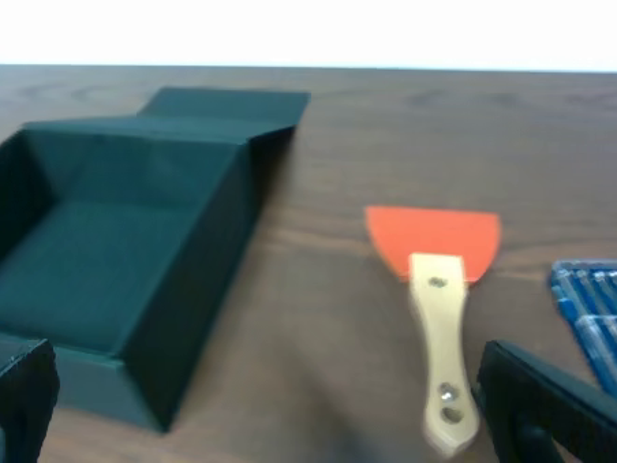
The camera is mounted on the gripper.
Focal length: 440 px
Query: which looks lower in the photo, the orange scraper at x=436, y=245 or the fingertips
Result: The fingertips
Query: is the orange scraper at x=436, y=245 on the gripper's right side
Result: Yep
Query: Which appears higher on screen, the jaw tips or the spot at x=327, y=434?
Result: The jaw tips
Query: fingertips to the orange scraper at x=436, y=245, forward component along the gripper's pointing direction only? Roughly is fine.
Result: Around 0.21 m
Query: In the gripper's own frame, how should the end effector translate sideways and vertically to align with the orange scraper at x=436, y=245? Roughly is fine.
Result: Right 0.12 m / down 0.08 m
